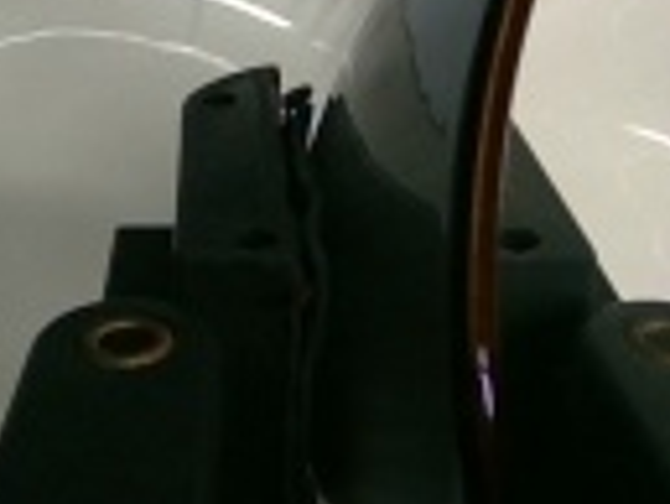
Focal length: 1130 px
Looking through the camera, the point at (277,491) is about 0.08 m away.
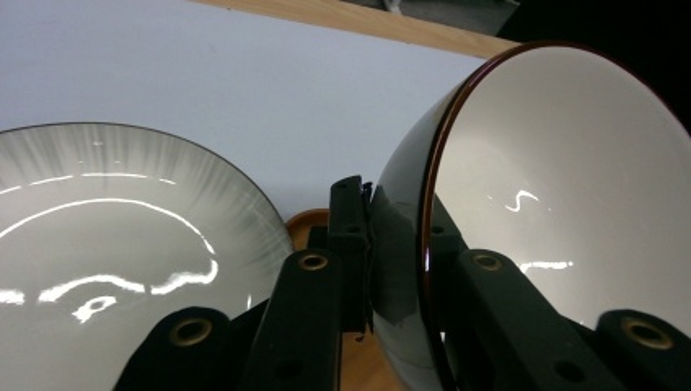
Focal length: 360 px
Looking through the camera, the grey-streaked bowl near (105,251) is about 0.18 m away.
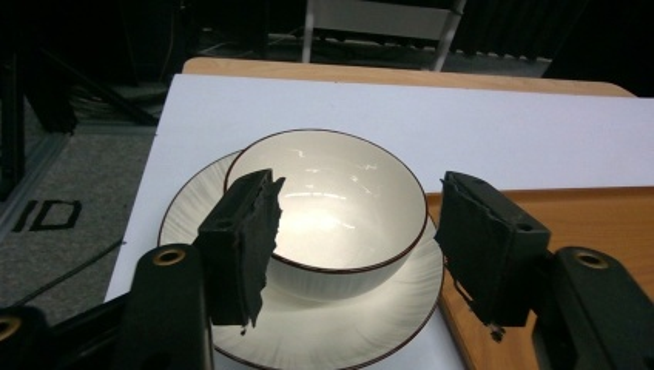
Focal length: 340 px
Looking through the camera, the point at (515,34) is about 2.20 m away.
